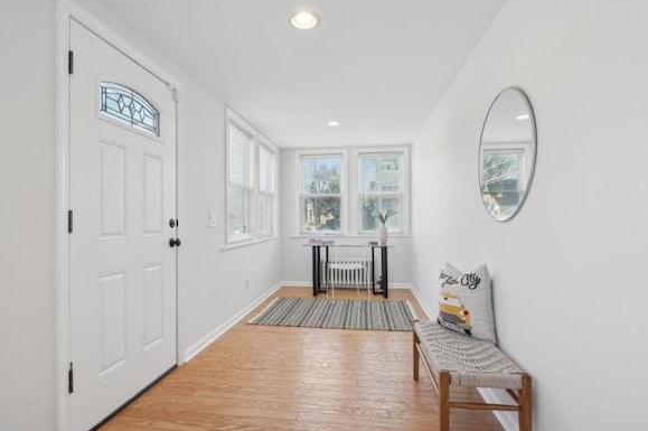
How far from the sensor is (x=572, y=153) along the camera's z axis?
3.80ft

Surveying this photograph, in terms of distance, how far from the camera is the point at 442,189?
10.1ft

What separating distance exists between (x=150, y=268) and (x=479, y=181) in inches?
90.4

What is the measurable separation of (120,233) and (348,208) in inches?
150

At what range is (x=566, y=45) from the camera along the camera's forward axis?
118 cm

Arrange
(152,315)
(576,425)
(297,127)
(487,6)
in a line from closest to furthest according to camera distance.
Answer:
(576,425)
(487,6)
(152,315)
(297,127)

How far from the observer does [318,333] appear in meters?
3.12

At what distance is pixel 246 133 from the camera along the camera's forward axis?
3963 mm

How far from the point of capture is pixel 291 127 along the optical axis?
412cm

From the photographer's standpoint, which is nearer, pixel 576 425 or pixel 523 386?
pixel 576 425

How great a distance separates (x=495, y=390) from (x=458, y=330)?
15.9 inches

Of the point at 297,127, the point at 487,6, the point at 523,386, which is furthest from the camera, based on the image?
the point at 297,127

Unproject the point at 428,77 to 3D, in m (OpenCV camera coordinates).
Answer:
(0.90, -1.19, 2.64)

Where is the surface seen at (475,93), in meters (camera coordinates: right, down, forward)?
(1.07, -0.86, 2.18)

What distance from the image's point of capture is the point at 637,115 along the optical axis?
889 millimetres

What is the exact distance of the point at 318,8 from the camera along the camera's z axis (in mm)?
1760

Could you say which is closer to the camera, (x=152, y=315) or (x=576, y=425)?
(x=576, y=425)

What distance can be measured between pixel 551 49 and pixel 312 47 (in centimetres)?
144

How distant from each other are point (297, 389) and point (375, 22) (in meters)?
2.42

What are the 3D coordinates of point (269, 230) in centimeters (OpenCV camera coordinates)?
(-88, 23, 492)

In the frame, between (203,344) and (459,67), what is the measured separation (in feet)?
10.4

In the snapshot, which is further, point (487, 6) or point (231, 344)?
point (231, 344)

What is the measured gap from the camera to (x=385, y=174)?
5272 mm
